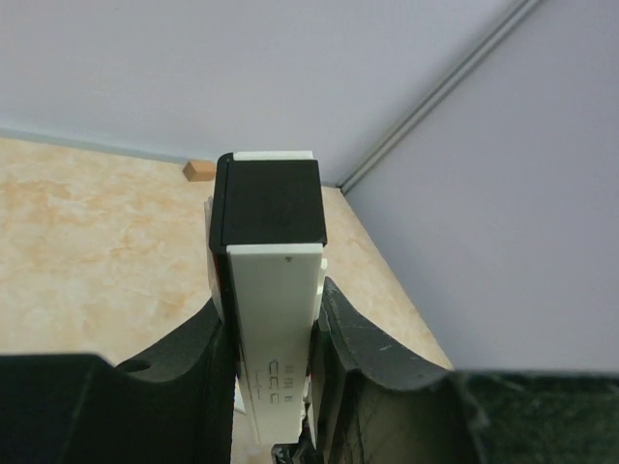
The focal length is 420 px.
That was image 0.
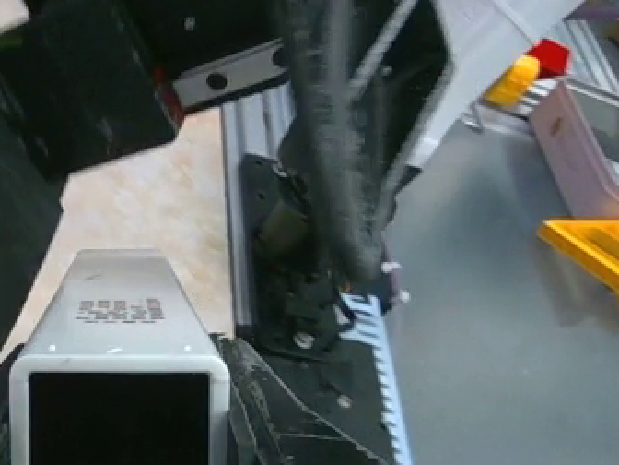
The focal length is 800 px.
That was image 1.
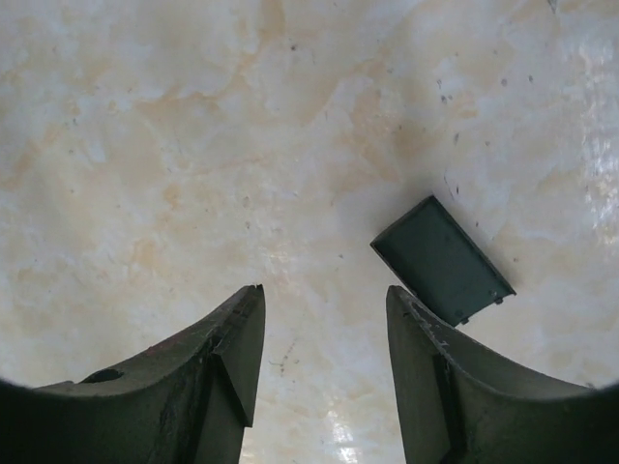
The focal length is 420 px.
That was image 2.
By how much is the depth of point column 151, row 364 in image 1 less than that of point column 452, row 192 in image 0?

794 mm.

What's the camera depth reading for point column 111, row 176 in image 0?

557 mm.

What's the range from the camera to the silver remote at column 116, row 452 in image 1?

102 mm.

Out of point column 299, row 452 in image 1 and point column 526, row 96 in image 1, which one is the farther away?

Point column 526, row 96 in image 1.

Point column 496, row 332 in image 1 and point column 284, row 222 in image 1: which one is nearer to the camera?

Point column 284, row 222 in image 1.

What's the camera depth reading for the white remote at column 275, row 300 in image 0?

93 mm.

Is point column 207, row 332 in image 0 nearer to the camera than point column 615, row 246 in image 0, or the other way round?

Point column 207, row 332 in image 0.

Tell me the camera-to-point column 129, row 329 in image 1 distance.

118 mm.

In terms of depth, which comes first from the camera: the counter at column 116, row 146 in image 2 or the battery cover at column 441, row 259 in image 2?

The battery cover.

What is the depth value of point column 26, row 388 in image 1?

99 mm.

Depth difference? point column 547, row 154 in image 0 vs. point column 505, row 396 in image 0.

752 mm.

